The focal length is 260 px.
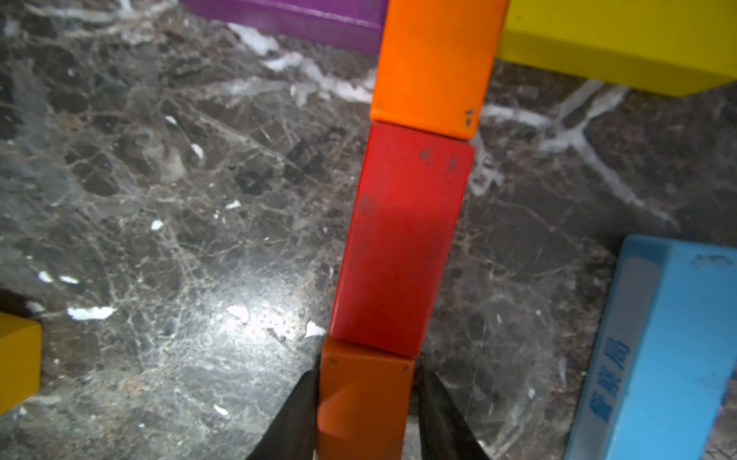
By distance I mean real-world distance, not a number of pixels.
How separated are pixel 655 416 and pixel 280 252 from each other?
0.420ft

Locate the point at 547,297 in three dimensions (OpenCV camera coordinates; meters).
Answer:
(0.063, 0.020, 0.089)

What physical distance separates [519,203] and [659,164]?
1.71 inches

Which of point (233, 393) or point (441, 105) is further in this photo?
point (233, 393)

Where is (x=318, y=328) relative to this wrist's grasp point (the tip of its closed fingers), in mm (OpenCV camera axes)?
(-18, -19, 0)

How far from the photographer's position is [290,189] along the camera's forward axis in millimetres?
87

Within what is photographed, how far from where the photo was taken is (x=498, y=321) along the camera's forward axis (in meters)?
0.09

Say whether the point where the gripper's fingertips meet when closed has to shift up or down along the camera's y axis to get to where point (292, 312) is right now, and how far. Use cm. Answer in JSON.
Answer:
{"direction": "up", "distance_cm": 2.5}

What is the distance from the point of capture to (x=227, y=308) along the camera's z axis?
0.313 feet

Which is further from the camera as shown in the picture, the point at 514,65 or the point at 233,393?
the point at 233,393

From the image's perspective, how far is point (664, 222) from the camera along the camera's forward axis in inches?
3.30

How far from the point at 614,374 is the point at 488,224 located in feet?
0.20

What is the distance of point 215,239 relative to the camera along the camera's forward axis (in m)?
0.09

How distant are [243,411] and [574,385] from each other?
0.414 feet

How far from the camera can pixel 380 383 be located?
81 mm

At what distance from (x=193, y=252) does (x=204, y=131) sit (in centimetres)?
3.9

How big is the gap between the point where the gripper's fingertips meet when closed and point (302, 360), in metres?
0.03

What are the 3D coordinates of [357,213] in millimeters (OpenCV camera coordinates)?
(-2, -6, 74)

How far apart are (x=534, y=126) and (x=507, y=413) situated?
9.6 centimetres

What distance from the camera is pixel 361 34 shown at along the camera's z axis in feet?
0.23

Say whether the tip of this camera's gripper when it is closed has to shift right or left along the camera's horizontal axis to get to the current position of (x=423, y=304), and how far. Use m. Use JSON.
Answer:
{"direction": "right", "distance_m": 0.017}

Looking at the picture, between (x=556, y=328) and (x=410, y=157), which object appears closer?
(x=410, y=157)

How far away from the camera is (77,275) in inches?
3.78

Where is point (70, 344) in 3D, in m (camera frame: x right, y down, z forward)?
(-0.115, 0.040, 0.101)

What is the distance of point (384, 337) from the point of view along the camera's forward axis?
0.08m
